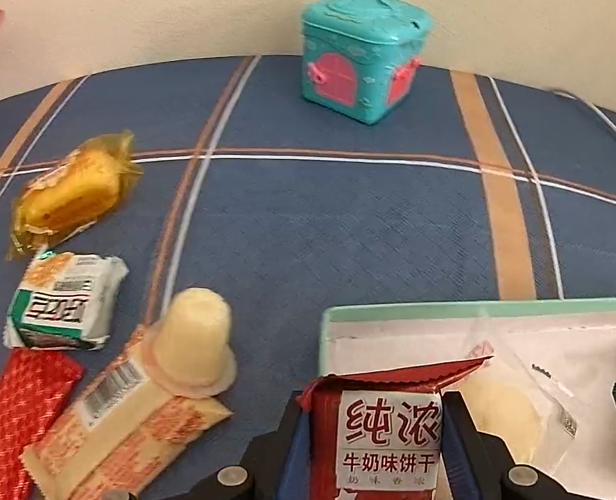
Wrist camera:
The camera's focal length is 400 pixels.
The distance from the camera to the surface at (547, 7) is 0.279 metres.
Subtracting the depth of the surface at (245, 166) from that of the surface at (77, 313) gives -0.085 metres.
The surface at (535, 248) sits 0.226 metres from the camera.
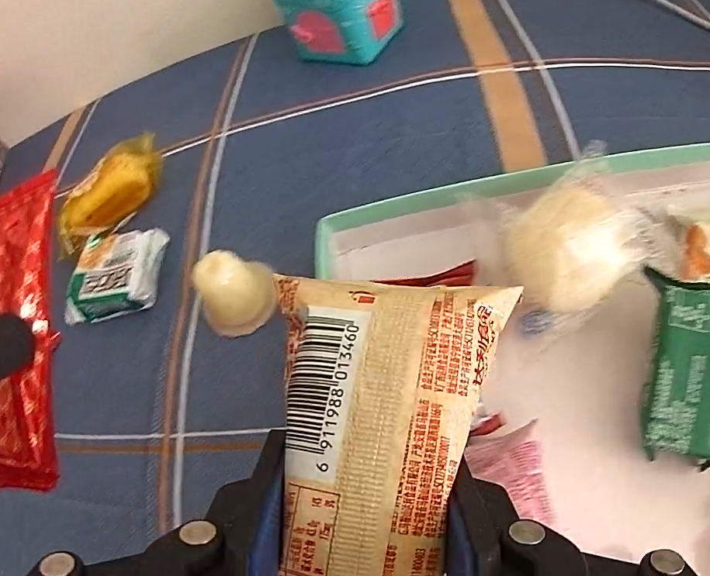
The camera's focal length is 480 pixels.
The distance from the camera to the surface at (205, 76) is 0.406 metres.
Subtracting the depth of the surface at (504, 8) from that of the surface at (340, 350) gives -0.241 metres.
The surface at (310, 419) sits 0.098 metres from the camera.
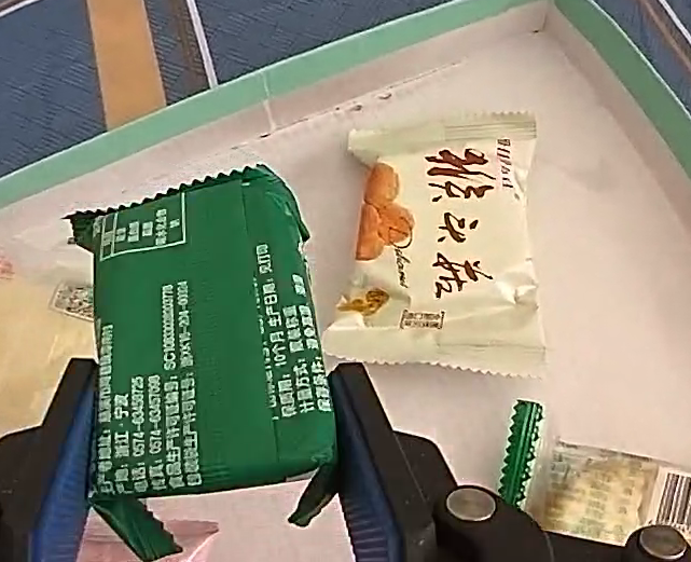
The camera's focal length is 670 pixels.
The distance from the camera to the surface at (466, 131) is 0.213 metres.
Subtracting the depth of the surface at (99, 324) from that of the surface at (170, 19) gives 0.147 metres.
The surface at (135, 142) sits 0.216 metres from the camera.
